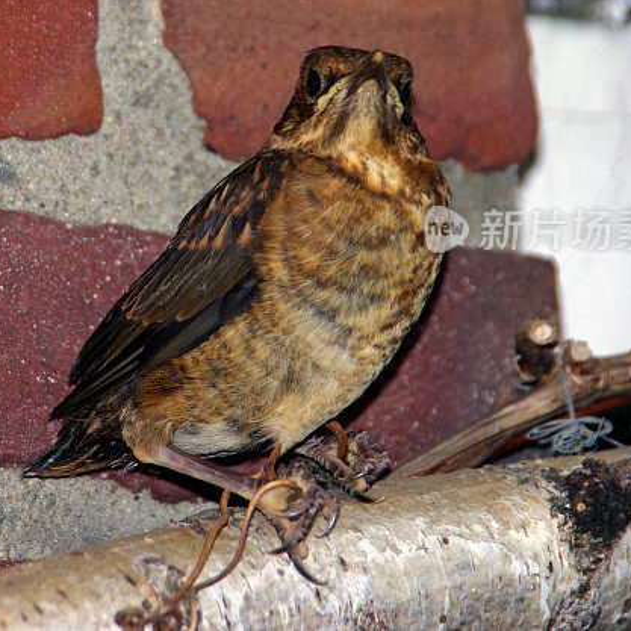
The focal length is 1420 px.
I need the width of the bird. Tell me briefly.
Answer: About 6.7 centimeters.
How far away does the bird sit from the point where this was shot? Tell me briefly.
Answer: I'd estimate 37.8 centimeters.
